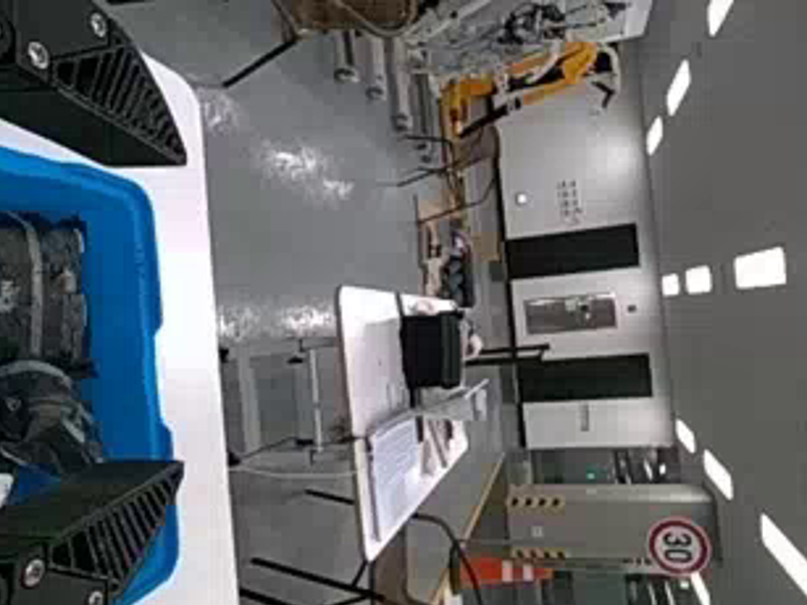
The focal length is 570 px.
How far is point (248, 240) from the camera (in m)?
2.254
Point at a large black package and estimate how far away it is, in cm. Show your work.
Location: (24, 251)
Edge pixels: (20, 216), (28, 358)
Apparent size = sqrt((28 - 20)**2 + (358 - 216)**2) = 142 px
Physical size ~ 10.3 cm
Depth = focal length * physical size / apparent size = 570 * 10.3 / 142 = 41.3 cm
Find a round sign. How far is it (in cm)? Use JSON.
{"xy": [679, 537], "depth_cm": 436.7}
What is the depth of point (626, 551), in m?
7.366
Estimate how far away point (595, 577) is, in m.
9.609
